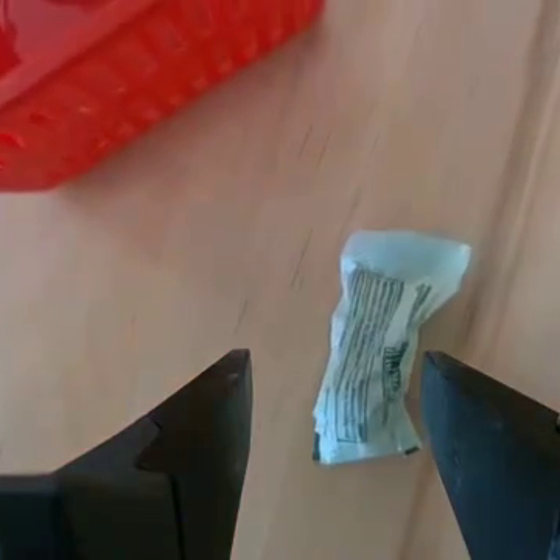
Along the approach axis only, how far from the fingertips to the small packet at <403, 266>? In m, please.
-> 0.020 m
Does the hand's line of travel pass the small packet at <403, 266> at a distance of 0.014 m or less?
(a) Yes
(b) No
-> b
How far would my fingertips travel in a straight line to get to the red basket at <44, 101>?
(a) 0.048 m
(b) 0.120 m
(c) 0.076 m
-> c
